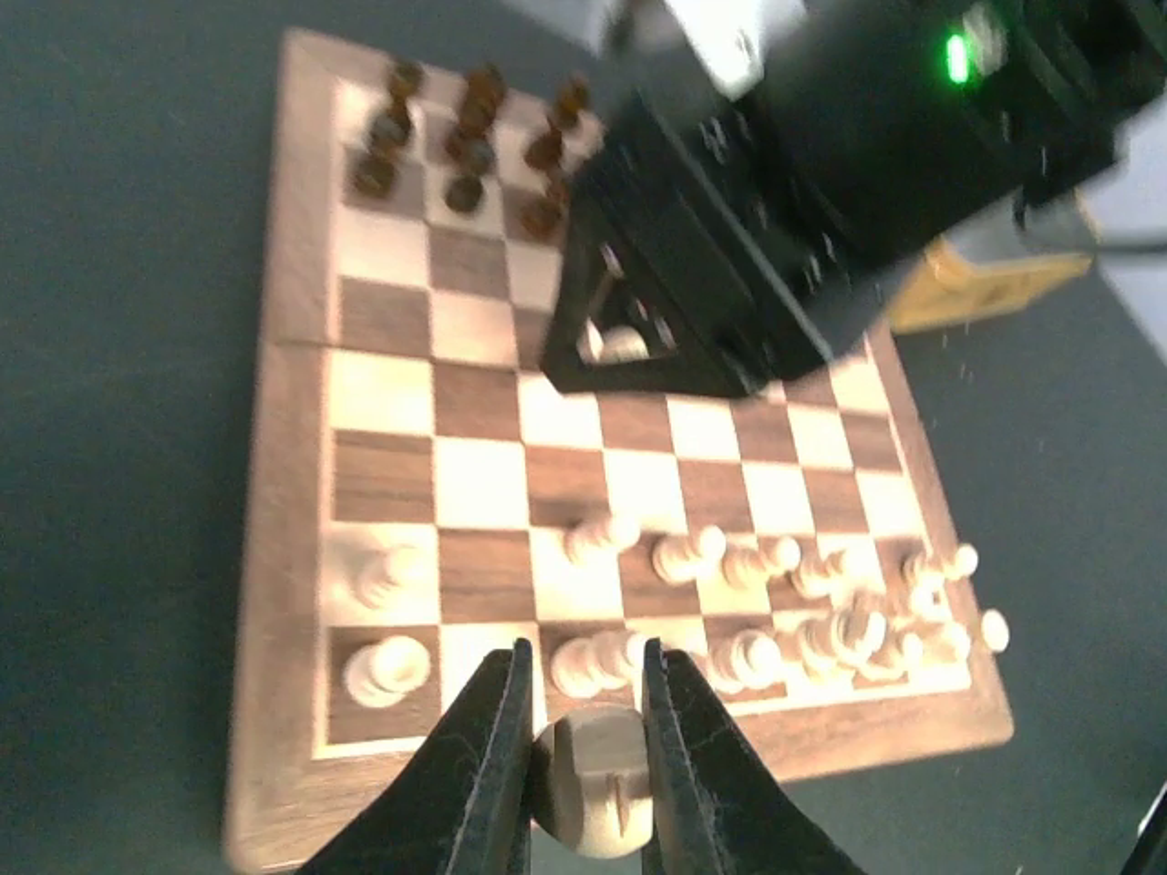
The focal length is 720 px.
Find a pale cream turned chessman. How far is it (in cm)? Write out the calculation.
Location: (383, 673)
Opposite edges: (374, 644), (401, 698)
Apparent size = sqrt((401 - 374)^2 + (698 - 644)^2) = 60 px
Physical size ≈ 1.4 cm
Distance from the camera = focal length * physical size / apparent size = 720 * 1.4 / 60 = 16.8 cm
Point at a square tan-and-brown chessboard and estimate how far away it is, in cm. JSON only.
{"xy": [414, 429], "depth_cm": 22.8}
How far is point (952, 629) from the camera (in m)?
0.243
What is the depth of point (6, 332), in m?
0.211
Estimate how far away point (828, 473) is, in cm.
30.1
